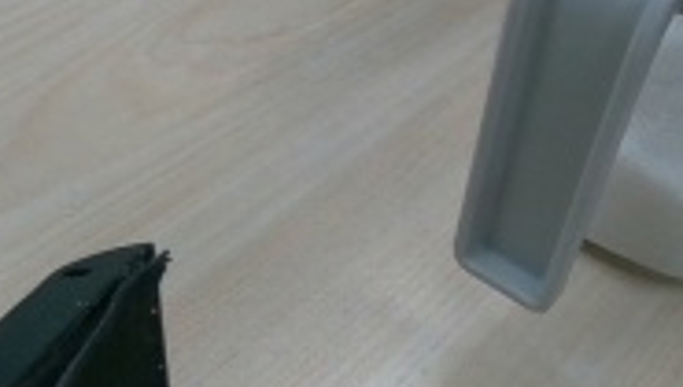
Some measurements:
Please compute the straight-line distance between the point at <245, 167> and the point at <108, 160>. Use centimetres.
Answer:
Just about 3 centimetres.
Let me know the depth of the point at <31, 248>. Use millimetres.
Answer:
Around 188 millimetres.
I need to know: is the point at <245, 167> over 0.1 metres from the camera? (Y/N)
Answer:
Y
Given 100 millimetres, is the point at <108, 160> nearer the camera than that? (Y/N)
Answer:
N
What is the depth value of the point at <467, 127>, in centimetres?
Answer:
Estimated at 22 centimetres.
